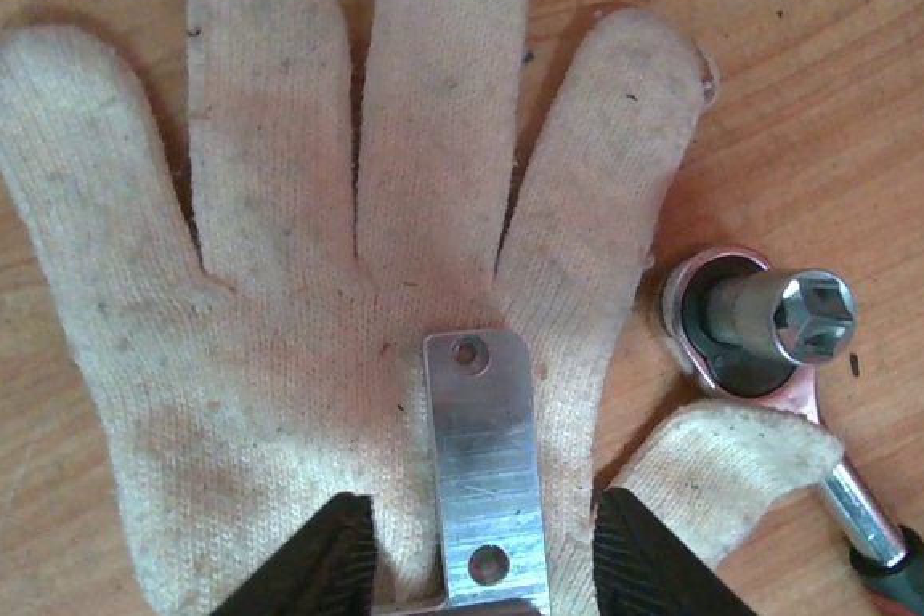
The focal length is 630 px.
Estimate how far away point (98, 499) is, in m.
0.121
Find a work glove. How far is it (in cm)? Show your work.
Position in the image: (246, 345)
Opposite edges: (30, 230), (623, 322)
Size in the image = √((623 − 30)² + (322 − 230)²) = 600 px
Physical size ≈ 11.5 cm
Distance from the camera = focal length × physical size ÷ size in the image = 630 × 11.5 ÷ 600 = 12.1 cm
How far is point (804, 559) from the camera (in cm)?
15.0
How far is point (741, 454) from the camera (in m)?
0.131
